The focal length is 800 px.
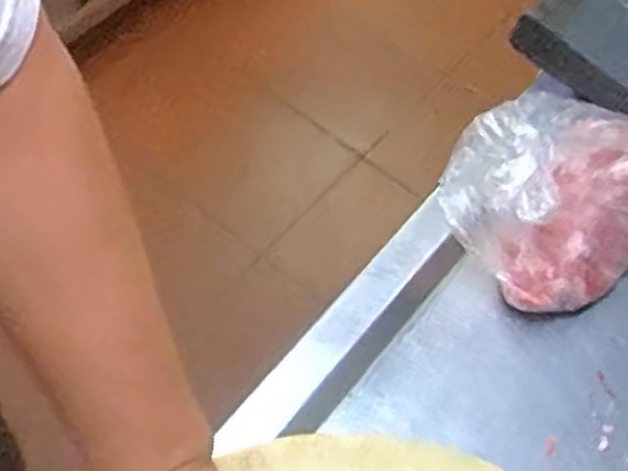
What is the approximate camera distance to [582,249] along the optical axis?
531 mm

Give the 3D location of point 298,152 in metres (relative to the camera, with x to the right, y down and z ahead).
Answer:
(-0.030, -0.160, 1.547)

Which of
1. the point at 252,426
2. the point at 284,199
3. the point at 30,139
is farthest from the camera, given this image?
the point at 284,199

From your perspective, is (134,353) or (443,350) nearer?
(134,353)

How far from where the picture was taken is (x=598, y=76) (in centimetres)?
61.9

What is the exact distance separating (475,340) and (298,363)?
12.3 centimetres

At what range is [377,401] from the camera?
52.5cm

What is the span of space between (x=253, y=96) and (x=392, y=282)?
107.2 centimetres

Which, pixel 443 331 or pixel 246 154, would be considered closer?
pixel 443 331

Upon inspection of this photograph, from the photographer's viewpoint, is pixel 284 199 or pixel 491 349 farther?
pixel 284 199

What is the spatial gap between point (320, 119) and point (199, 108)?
9.24 inches

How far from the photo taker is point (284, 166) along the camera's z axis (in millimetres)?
1542

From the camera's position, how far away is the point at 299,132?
1.56 m

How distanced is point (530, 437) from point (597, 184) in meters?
0.18

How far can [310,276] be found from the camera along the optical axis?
56.91 inches

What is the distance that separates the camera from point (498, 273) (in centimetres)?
52.8

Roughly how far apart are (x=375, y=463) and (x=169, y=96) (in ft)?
3.99

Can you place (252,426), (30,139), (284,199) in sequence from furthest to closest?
1. (284,199)
2. (252,426)
3. (30,139)

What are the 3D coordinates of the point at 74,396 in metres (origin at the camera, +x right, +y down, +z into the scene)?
(-0.111, 0.074, 0.373)

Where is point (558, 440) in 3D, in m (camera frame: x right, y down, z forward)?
(0.157, 0.132, 0.515)

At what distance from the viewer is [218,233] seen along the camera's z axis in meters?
1.47

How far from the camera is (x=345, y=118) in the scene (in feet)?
5.16

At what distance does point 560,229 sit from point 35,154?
1.102ft
